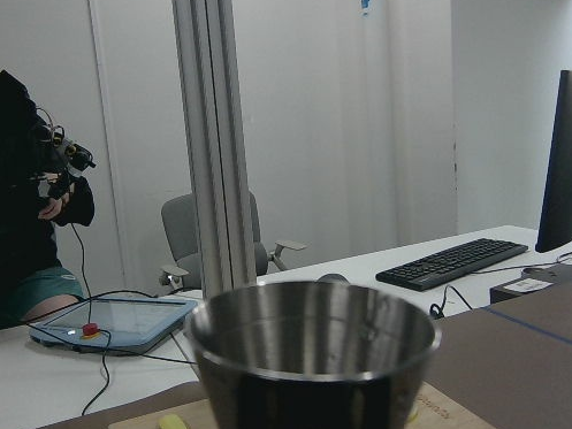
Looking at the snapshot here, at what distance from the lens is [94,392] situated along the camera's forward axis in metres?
0.865

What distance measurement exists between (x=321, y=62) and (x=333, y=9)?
0.284 meters

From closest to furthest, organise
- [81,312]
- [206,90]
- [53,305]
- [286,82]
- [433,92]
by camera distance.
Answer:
[206,90], [81,312], [53,305], [433,92], [286,82]

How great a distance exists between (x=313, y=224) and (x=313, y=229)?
2.6 centimetres

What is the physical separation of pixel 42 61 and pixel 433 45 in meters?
1.714

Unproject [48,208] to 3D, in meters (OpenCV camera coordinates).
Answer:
(-0.569, -0.014, 1.257)

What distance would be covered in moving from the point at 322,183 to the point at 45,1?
1.600m

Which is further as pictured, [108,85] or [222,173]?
[108,85]

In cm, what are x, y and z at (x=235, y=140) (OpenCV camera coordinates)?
(-5.8, -8.4, 60.9)

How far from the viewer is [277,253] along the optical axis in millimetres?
2377

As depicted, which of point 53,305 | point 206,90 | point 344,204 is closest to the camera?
point 206,90

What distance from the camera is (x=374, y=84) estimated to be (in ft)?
8.754

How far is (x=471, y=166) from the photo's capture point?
2481 mm

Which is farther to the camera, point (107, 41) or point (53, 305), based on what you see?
point (107, 41)

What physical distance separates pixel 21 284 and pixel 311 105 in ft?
6.118

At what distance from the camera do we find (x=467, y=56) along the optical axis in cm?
240.4

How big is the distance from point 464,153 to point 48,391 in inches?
80.89

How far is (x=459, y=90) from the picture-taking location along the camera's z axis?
2.401 metres

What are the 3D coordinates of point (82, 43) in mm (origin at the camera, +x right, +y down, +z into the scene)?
(-891, -751, 2288)

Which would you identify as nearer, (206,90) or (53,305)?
(206,90)

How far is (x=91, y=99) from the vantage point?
2331 millimetres

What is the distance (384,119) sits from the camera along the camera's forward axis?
2.702m

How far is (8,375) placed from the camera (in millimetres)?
947
